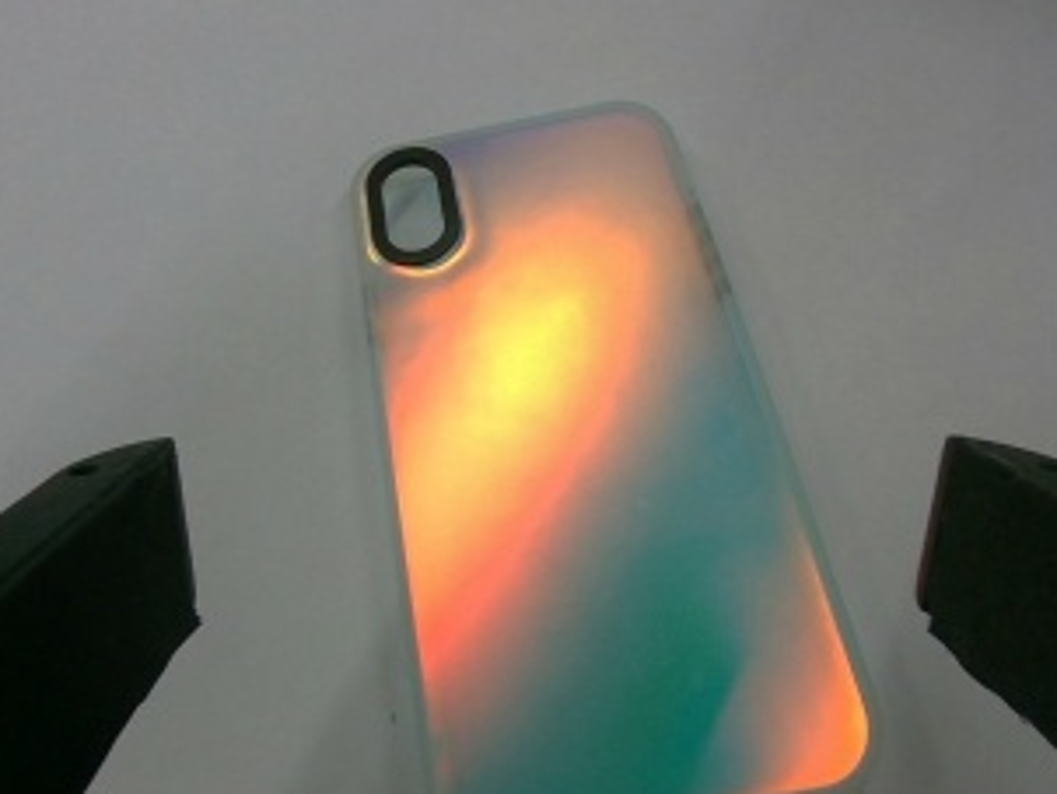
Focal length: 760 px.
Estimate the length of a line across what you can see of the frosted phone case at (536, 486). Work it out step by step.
True span ≈ 7.8 cm
Endpoints: (399, 509), (783, 445)
Apparent span = sqrt((783 - 399)^2 + (509 - 445)^2) = 389 px
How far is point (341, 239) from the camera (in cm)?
18.3
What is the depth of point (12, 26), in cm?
22.4
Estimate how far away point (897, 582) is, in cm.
14.1
